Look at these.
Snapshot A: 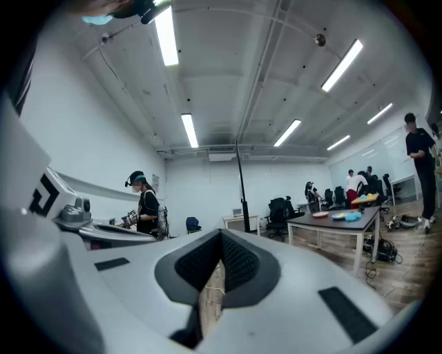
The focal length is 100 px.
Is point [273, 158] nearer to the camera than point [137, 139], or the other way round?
Between point [137, 139] and point [273, 158], the one that comes first in depth is point [137, 139].
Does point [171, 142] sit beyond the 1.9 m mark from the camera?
Yep
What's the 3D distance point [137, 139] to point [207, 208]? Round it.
The vector from point [137, 139] to point [207, 208] has a length of 2.9 m.
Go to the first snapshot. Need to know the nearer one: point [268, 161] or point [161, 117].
Comparing point [268, 161] and point [161, 117], the smaller distance from the camera belongs to point [161, 117].
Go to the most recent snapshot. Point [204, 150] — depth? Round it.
Measured from the camera, point [204, 150] is 3.4 m away.
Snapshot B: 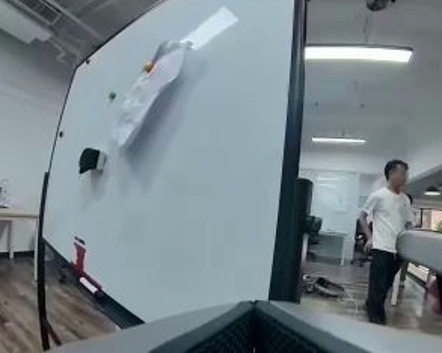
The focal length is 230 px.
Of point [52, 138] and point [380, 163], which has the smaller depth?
Measured from the camera, the closer of point [52, 138] and point [380, 163] is point [52, 138].
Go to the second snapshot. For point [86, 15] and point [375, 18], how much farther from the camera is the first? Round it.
Seen from the camera, point [86, 15] lies further off than point [375, 18] by about 0.4 m.
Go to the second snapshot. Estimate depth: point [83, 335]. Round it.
The distance from the camera to point [83, 335] comes out to 1.3 m.
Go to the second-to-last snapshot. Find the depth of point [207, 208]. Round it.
From the lens, point [207, 208] is about 3.5 m away.
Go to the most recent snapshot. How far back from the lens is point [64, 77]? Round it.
Point [64, 77] is at a depth of 2.9 m.
